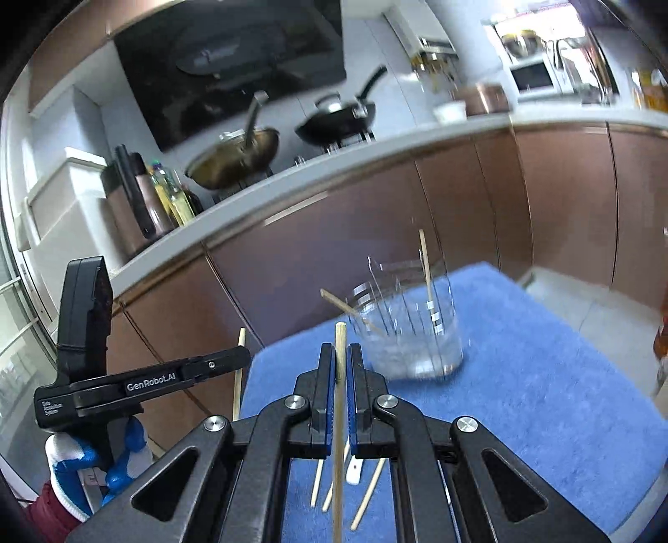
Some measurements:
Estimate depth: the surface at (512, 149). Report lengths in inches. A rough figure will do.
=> 30
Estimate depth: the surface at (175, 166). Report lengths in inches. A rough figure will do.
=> 33
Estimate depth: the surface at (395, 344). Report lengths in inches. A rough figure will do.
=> 13
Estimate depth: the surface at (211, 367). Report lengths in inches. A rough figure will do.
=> 7
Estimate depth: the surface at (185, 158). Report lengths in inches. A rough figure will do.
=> 33
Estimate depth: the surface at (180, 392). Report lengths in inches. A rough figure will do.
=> 21
